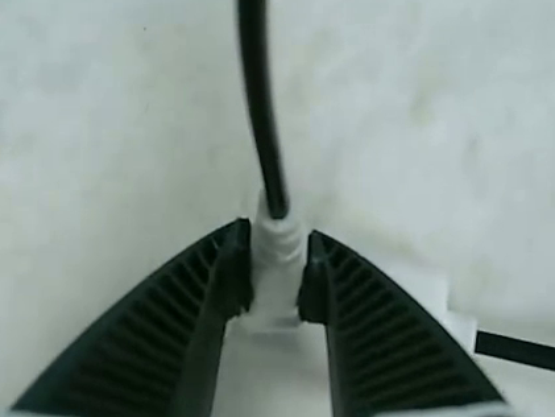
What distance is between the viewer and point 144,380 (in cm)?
9.1

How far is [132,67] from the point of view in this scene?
200 mm

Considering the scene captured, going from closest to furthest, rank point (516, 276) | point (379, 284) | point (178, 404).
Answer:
point (178, 404)
point (379, 284)
point (516, 276)

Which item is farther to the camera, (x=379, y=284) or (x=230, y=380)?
(x=230, y=380)

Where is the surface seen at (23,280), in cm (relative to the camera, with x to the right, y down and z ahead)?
(-7.9, 2.2, 18.9)

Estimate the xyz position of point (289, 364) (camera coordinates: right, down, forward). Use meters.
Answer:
(0.003, 0.041, 0.163)

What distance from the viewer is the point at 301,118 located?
17.9 centimetres

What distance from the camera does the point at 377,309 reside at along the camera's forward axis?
0.352 ft

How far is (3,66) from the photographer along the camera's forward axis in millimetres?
214

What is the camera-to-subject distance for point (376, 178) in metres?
0.169

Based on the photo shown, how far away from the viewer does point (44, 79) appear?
0.208 meters

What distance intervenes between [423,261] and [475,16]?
2.93 inches

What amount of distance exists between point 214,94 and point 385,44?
0.183ft

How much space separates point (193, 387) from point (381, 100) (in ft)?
0.348

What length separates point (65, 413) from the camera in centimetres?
8.2

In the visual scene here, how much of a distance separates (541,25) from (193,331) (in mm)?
132

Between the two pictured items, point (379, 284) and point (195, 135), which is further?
point (195, 135)

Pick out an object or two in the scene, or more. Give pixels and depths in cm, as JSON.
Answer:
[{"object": "small white plug", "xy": [274, 268], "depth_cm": 12.8}]
